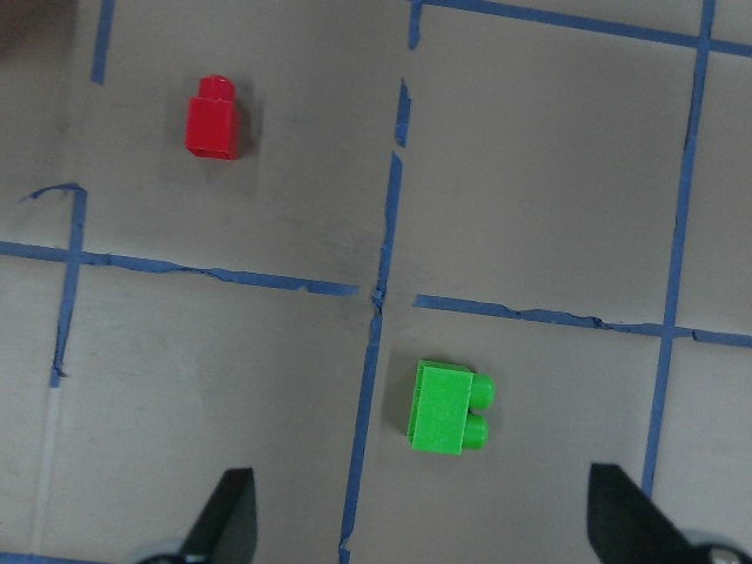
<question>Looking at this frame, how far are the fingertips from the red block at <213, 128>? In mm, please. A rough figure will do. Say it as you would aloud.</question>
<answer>three hundred eighteen millimetres</answer>
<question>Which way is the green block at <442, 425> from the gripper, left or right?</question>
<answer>right</answer>
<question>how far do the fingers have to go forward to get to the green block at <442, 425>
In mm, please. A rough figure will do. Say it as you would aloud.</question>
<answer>two hundred thirty-eight millimetres</answer>
